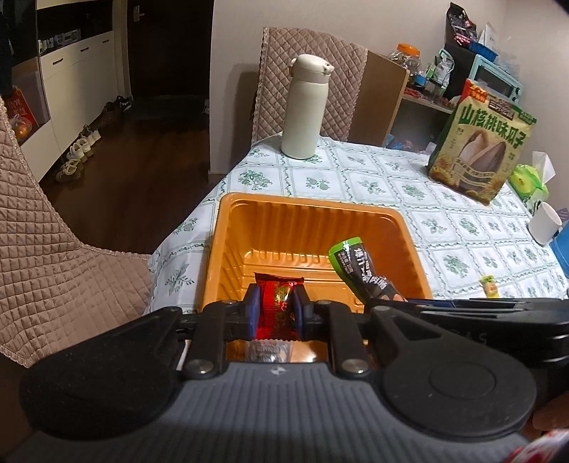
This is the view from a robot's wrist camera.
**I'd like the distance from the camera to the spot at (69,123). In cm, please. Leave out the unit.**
148.3

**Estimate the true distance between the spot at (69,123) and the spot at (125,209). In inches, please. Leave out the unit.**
41.6

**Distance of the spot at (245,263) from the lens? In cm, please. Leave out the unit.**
30.0

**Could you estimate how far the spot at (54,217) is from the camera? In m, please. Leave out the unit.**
0.513

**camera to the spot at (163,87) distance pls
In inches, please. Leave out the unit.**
94.0

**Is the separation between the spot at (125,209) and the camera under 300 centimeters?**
Yes

